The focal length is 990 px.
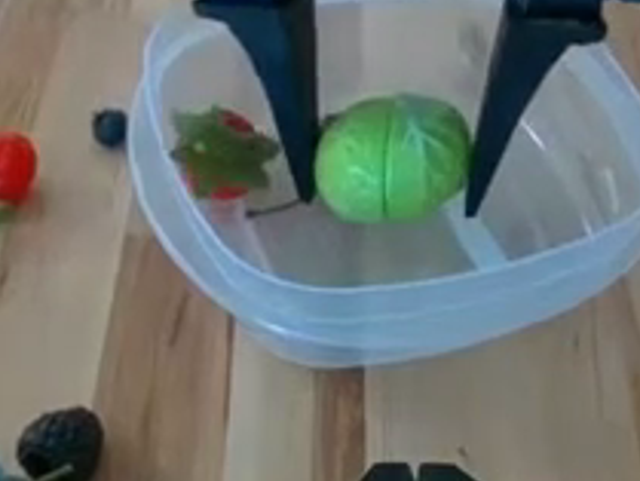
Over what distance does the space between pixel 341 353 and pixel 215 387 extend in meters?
0.045

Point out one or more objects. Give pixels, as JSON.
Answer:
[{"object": "tupperware", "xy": [577, 240]}]

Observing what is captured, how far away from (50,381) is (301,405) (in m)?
0.083

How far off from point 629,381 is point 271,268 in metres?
0.132

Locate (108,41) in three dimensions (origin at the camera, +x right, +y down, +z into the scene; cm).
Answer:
(-9.3, -8.7, 45.1)

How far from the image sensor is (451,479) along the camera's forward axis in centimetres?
9.9

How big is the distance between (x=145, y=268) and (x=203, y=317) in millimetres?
32

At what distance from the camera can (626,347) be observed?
1.114 feet

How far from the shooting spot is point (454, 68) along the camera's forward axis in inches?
17.31

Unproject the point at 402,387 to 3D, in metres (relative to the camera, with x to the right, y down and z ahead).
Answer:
(0.027, 0.049, 0.326)

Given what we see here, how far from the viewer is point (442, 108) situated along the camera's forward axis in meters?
0.326

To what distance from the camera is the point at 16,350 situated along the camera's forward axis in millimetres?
333

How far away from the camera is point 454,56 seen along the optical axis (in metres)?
0.445

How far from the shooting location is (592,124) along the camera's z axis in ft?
1.214

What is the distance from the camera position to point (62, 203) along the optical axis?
0.382 m
